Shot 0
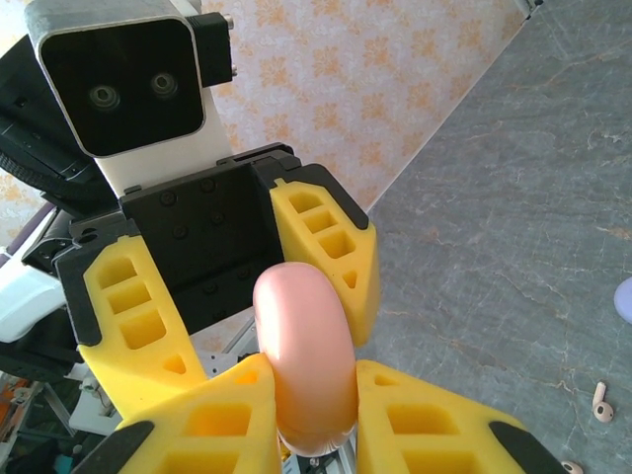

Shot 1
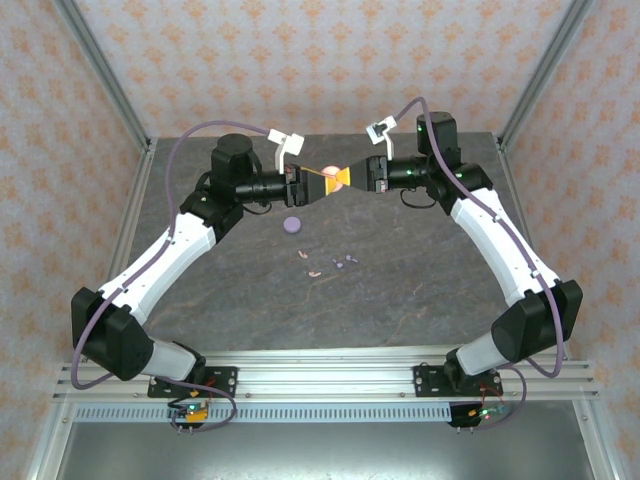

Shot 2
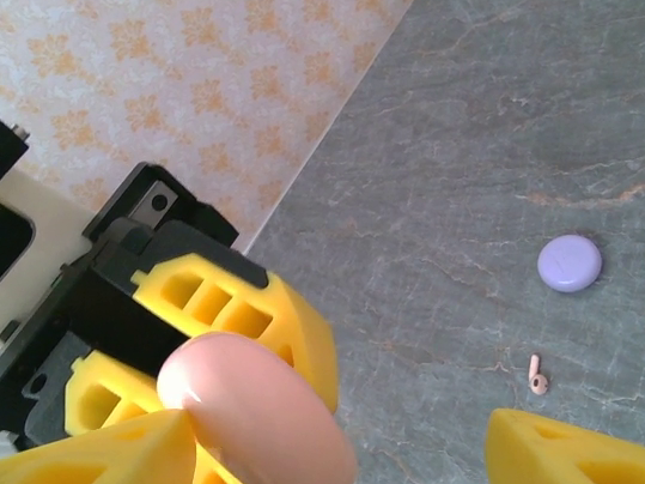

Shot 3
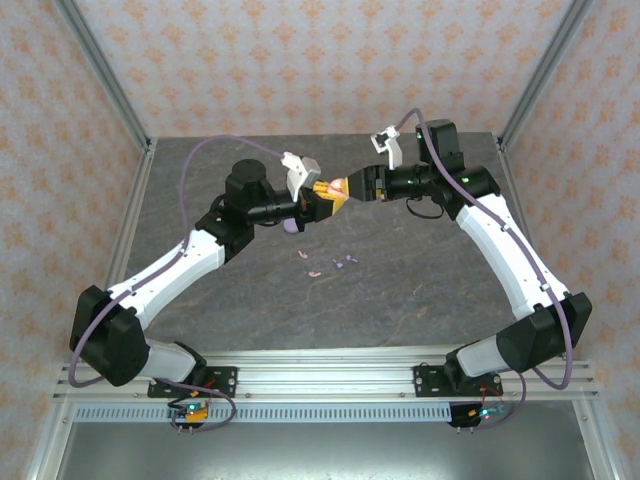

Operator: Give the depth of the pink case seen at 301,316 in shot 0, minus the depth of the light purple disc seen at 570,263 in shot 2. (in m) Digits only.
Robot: -0.29
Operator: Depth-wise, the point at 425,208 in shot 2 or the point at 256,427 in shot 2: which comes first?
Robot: point at 256,427 in shot 2
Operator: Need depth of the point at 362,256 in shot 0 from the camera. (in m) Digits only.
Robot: 0.13
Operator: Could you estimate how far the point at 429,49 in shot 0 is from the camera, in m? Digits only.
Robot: 0.71
